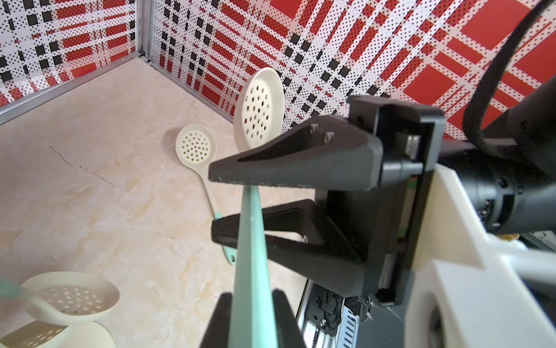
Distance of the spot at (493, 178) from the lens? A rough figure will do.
About 15 cm.
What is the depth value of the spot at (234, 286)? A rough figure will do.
8 cm, roughly.
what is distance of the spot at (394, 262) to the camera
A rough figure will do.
Maybe 14 cm.
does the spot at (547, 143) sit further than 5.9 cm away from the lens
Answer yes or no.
Yes.
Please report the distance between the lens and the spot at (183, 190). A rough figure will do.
Roughly 57 cm from the viewpoint.
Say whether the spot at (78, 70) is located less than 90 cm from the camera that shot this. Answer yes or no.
Yes.
